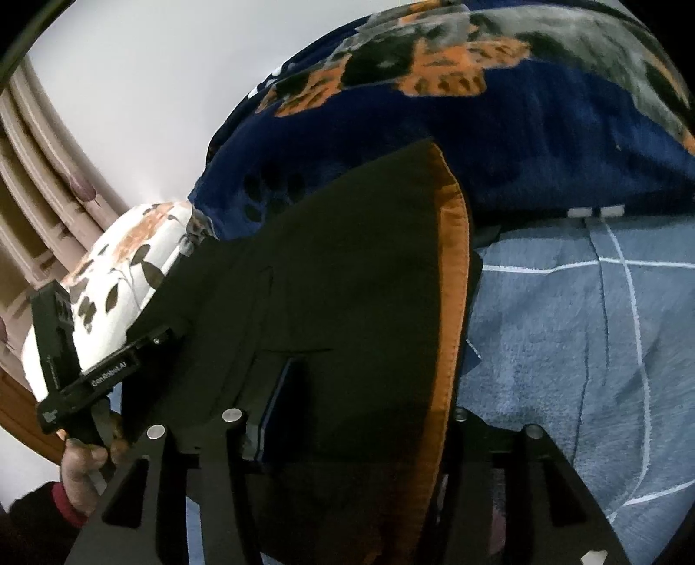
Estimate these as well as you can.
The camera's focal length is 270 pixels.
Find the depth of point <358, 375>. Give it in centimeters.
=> 9.1
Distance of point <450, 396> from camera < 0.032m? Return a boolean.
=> false
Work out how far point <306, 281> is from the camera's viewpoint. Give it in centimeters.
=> 12.8
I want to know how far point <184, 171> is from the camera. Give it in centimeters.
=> 44.9
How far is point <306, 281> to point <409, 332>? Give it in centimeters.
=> 6.0
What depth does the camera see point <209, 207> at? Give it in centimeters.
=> 24.3
